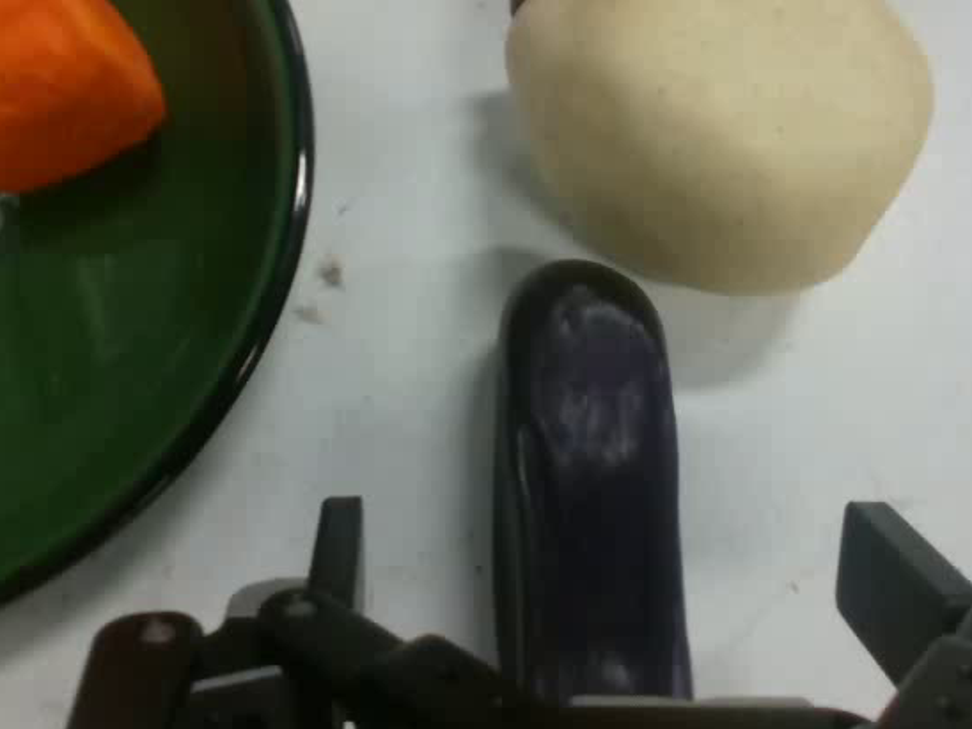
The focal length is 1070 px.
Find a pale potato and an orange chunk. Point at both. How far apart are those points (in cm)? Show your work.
Pale potato: at (721, 101), depth ≈ 20.6 cm
Orange chunk: at (11, 48), depth ≈ 22.9 cm
Difference across the image ≈ 14.5 cm
Depth difference = 22.9 - 20.6 = 2.3 cm
Distance = sqrt(difference across the image^2 + depth difference^2) = sqrt(14.5^2 + 2.3^2) = 14.7 cm
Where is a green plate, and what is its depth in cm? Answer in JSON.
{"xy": [116, 357], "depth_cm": 26.2}
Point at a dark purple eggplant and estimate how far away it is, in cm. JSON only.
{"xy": [587, 428], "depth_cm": 21.3}
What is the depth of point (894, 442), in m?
0.247
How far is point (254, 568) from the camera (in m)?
0.249
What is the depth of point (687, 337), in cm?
25.7
